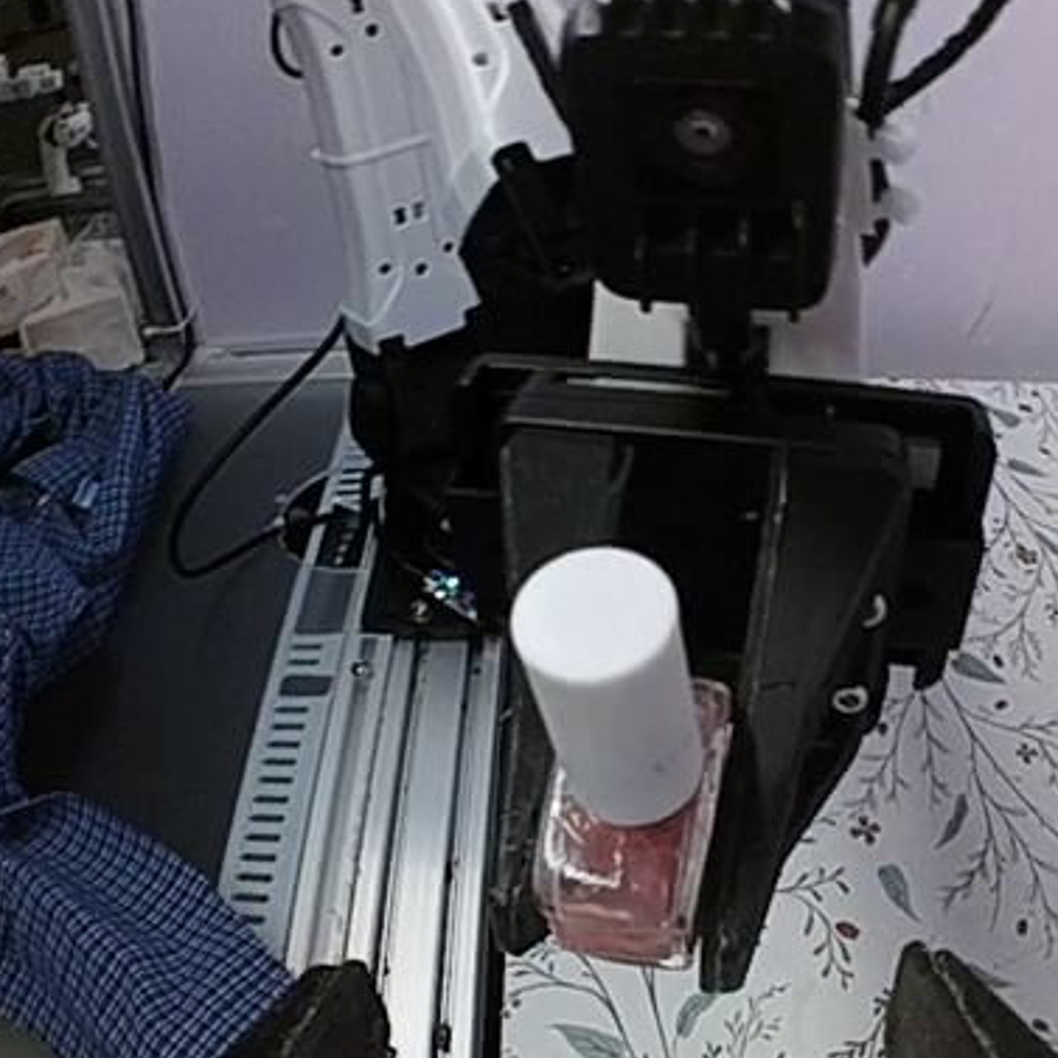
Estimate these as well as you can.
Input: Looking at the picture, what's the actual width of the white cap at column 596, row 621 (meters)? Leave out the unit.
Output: 0.015
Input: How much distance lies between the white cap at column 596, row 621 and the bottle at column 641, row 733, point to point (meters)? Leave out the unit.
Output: 0.013
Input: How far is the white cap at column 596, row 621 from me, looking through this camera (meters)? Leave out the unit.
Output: 0.085
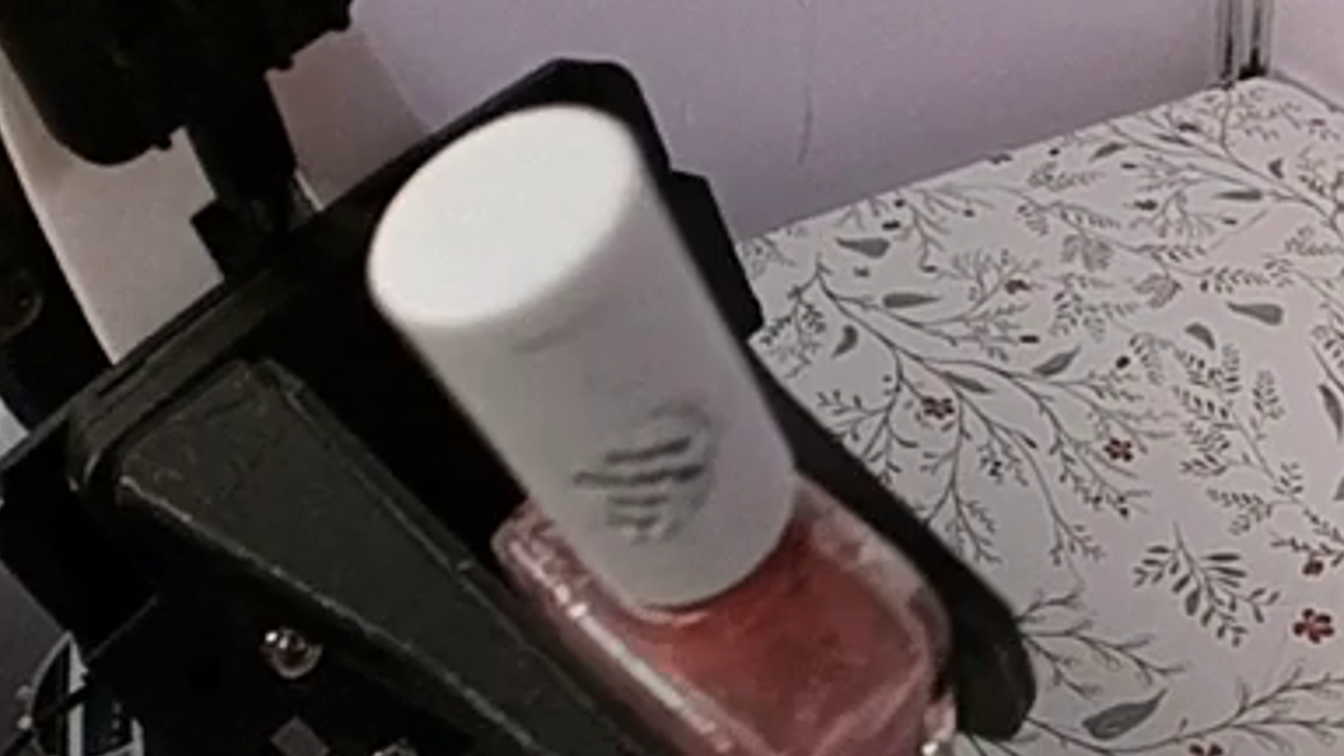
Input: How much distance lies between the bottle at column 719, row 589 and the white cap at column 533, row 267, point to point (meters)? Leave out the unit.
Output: 0.031
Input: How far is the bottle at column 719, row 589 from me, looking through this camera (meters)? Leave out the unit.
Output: 0.082
